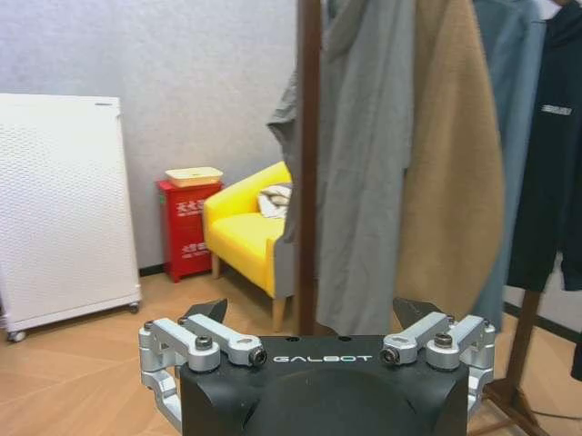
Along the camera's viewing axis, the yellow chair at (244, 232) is 1.86 metres out.
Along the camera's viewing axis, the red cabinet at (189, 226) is 2.14 metres out.
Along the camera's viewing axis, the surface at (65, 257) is 1.60 metres out.
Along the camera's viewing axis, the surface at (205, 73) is 2.15 metres out.
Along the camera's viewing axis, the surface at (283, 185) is 2.20 metres out.
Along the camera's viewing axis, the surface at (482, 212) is 0.46 metres out.
